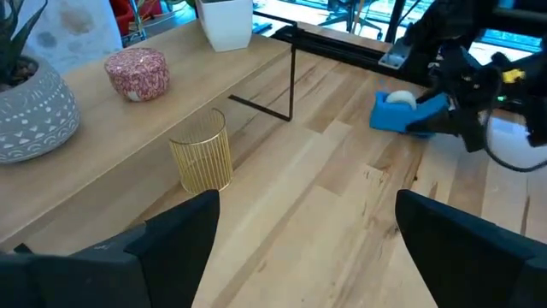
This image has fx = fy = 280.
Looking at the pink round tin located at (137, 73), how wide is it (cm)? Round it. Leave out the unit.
6
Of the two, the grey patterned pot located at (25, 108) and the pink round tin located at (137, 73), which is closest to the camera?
grey patterned pot
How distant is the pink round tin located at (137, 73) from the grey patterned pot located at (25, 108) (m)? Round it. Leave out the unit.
0.10
